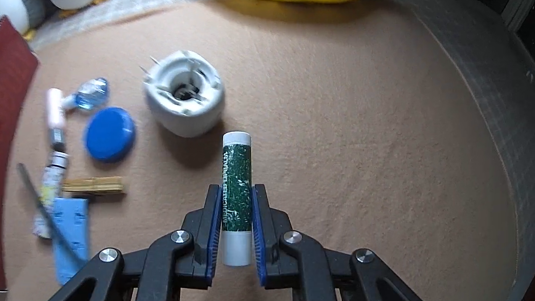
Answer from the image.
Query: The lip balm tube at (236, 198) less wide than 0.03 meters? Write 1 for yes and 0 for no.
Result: 1
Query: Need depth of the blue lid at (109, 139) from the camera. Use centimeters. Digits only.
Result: 18.0
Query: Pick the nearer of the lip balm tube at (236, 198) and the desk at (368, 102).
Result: lip balm tube
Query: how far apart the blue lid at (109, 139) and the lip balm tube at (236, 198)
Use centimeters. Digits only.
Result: 13.0
